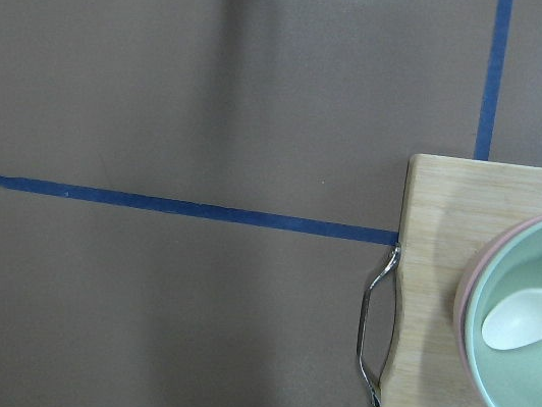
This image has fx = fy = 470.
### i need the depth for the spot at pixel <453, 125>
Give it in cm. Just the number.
32.9

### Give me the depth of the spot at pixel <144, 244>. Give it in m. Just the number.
0.339

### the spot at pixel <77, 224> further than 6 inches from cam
Yes.

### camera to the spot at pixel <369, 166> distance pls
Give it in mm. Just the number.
331

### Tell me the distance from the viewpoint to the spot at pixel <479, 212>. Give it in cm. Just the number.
31.4

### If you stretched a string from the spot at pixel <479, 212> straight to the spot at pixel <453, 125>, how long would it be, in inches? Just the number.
2.5

